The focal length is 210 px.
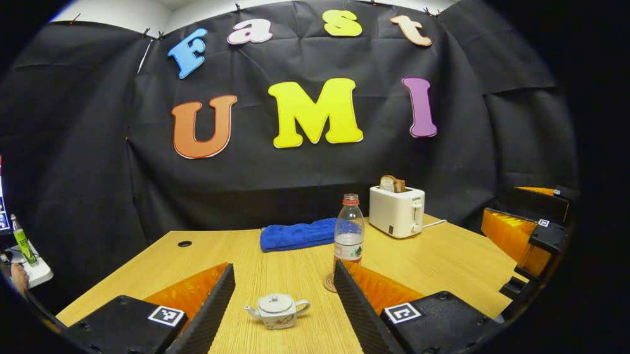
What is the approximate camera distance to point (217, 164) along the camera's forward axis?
0.69 meters

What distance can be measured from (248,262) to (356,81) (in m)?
0.80

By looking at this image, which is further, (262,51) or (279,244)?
(262,51)

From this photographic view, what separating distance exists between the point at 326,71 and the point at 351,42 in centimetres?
24.0

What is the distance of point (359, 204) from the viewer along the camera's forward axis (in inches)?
29.02

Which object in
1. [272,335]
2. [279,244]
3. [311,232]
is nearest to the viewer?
[272,335]

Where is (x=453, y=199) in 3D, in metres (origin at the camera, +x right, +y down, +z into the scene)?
(0.640, 0.110, 0.765)

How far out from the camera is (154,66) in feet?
2.13

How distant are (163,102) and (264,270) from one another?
2.918 feet

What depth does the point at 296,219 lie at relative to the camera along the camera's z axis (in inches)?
28.62

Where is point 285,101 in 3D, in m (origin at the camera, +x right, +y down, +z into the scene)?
(-0.102, -0.321, 0.703)

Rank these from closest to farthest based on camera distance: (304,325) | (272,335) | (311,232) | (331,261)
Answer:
1. (272,335)
2. (304,325)
3. (331,261)
4. (311,232)

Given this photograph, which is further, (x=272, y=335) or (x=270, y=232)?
(x=270, y=232)

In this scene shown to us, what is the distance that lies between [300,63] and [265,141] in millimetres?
403

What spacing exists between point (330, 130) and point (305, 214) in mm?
358

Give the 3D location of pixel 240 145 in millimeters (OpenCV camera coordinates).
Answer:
(-270, -132, 698)

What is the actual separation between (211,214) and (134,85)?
2.848 feet

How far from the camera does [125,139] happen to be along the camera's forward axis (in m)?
0.59

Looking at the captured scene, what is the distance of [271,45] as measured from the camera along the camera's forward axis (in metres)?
0.70

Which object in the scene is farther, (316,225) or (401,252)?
(316,225)

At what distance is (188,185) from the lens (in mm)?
666

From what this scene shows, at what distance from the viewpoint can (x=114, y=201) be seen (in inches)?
20.43

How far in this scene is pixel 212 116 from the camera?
2.296 ft
